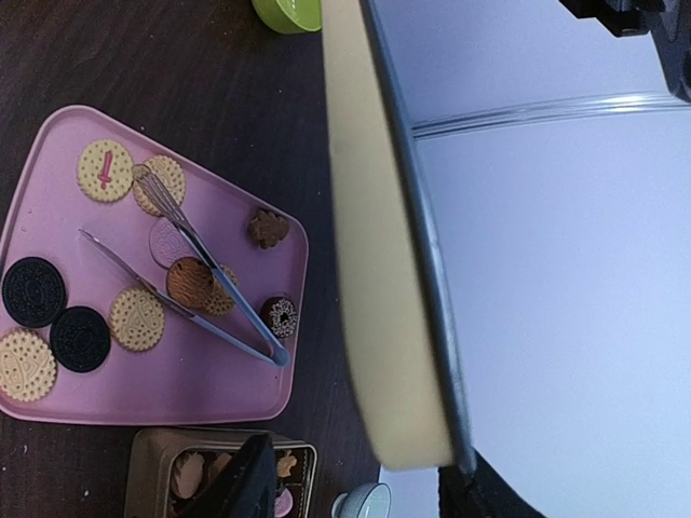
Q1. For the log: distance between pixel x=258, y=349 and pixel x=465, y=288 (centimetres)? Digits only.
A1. 43.2

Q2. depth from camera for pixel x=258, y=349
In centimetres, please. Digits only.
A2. 35.8

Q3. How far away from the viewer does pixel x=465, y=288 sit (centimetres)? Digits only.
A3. 65.9

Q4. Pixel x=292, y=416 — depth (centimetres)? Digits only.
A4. 40.1

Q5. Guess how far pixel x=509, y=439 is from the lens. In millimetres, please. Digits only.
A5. 528

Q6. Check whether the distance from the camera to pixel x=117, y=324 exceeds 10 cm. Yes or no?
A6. yes

